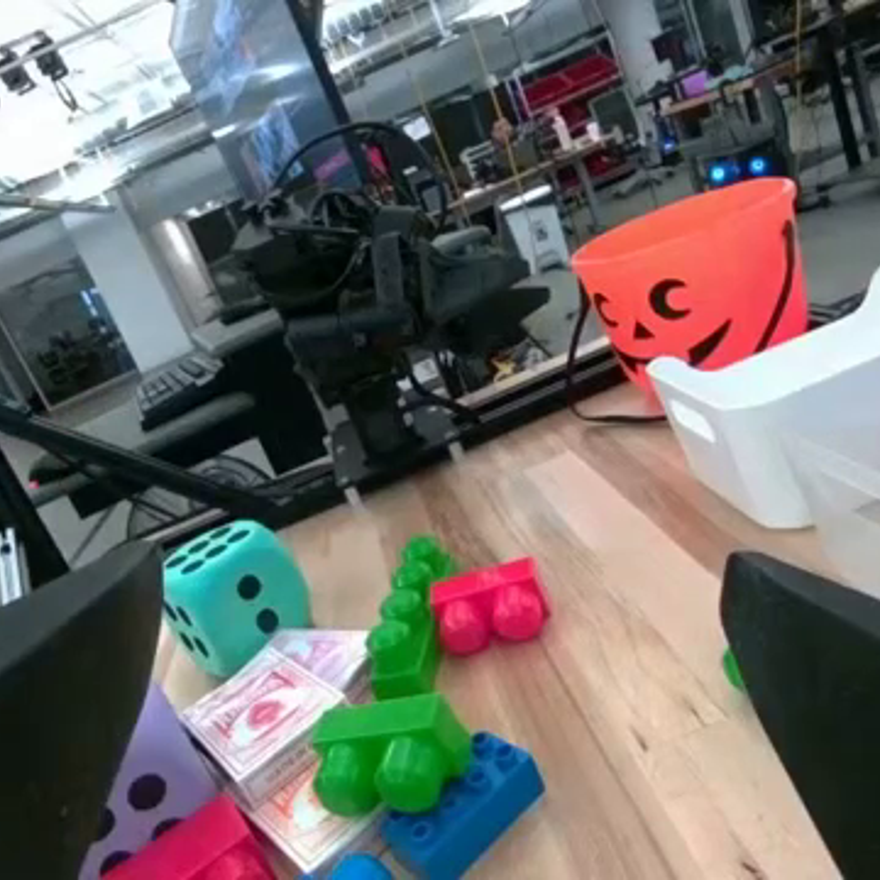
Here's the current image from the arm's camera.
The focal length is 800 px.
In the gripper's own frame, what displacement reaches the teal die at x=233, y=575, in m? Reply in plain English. In the gripper's own frame, the offset from the fingertips to the teal die at x=233, y=575 is 0.103 m to the left, 0.209 m down and 0.363 m forward.
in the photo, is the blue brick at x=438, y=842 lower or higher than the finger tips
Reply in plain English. In the photo, the blue brick at x=438, y=842 appears lower than the finger tips.
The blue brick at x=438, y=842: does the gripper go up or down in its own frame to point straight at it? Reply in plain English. To aim directly at the blue brick at x=438, y=842, the end effector must shift, in its own frame, down.
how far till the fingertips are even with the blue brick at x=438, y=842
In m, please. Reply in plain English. Along the gripper's pointing direction, the blue brick at x=438, y=842 lies ahead of the fingertips by 0.138 m.
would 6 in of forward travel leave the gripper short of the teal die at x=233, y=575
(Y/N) Y
